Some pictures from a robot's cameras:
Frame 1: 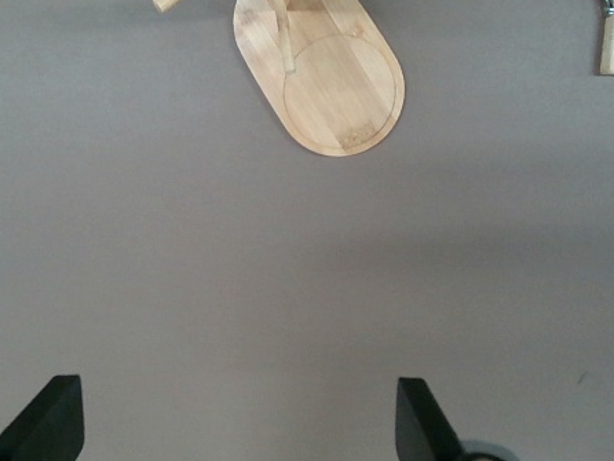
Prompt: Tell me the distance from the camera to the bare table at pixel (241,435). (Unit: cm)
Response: Somewhere near 66.1cm.

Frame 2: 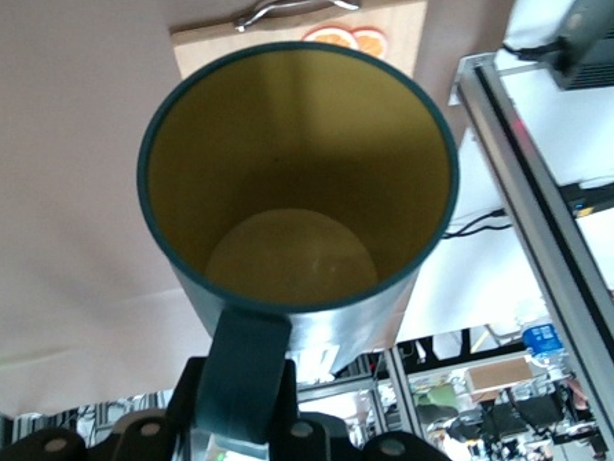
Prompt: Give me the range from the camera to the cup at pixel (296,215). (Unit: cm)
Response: About 22.7cm from the camera.

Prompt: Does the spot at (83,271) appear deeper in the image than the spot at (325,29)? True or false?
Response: true

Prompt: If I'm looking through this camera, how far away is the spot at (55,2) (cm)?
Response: 42.2cm.

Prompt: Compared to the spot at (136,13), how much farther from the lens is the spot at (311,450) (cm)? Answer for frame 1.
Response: Depth difference is 11.8cm.

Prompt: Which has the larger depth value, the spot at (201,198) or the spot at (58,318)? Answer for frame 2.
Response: The spot at (58,318) is further.

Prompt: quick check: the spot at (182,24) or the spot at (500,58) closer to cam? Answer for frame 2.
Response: That's the spot at (182,24).

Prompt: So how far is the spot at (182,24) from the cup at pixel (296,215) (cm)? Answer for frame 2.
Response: It comes to 32.1cm.

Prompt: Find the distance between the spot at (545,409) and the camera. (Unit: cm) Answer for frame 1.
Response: Roughly 66.6cm from the viewpoint.

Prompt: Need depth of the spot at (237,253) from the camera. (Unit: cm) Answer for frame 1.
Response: The spot at (237,253) sits about 61.1cm away.

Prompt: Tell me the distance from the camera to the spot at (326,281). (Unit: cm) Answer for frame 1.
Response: I'd estimate 62.2cm.

